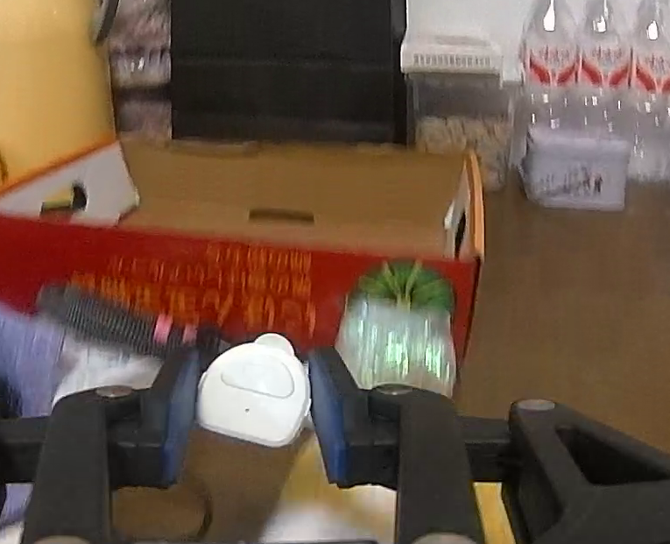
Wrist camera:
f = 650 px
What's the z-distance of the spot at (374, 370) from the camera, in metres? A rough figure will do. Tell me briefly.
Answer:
The camera is separated from the spot at (374, 370) by 0.30 m.
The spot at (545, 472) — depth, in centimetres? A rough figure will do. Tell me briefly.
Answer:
The distance from the camera to the spot at (545, 472) is 8 cm.
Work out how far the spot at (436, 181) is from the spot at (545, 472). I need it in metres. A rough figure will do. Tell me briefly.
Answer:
The spot at (436, 181) and the spot at (545, 472) are 0.48 m apart.
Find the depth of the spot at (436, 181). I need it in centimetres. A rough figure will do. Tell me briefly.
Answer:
The spot at (436, 181) has a depth from the camera of 55 cm.
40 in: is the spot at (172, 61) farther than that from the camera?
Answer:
no
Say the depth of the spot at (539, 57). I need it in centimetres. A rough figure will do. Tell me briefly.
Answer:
The spot at (539, 57) is at a depth of 66 cm.
